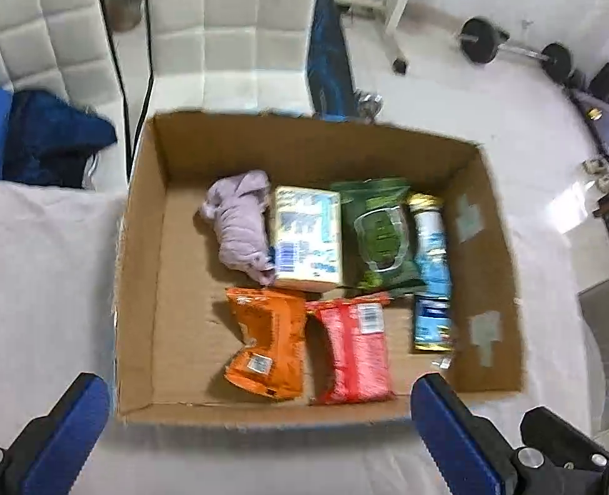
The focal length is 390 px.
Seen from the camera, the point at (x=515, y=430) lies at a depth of 36.1 centimetres.
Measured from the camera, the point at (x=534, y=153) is 162.2 centimetres away.
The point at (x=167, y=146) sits 33.2 centimetres from the camera.
